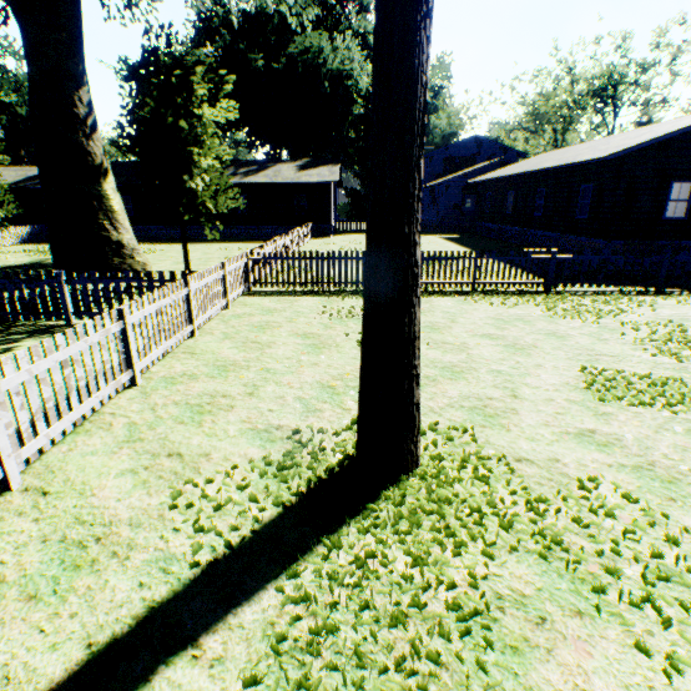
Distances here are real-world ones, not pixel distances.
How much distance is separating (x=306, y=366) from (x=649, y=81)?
6440 cm

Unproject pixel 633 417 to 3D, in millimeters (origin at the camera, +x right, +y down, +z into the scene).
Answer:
(3887, 967, 5492)

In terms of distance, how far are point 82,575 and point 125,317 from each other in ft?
12.7

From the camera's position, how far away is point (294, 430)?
5066 millimetres

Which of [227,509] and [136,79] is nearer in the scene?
[227,509]

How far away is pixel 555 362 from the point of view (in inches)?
289

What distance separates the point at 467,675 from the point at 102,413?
5301 millimetres

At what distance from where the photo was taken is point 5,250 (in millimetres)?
26649

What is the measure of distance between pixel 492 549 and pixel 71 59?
18.8m

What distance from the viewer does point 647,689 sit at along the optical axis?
2464mm

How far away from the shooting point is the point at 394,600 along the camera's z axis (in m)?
2.98

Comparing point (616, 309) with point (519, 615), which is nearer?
point (519, 615)

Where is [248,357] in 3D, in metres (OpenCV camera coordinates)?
(-1.86, 0.22, 7.62)

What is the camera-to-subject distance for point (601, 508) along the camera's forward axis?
387 centimetres

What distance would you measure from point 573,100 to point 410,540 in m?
72.6

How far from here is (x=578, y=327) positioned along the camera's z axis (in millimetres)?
9375

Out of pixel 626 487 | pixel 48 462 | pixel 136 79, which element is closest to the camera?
pixel 626 487

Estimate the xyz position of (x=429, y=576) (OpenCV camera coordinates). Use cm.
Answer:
(65, 181, 317)

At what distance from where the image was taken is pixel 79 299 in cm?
967

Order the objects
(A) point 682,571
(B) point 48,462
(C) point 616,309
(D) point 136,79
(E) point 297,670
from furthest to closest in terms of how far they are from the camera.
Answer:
(D) point 136,79 → (C) point 616,309 → (B) point 48,462 → (A) point 682,571 → (E) point 297,670

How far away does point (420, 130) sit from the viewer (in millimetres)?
3281

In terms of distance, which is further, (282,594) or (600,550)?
(600,550)

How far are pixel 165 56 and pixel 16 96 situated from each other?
2018 inches
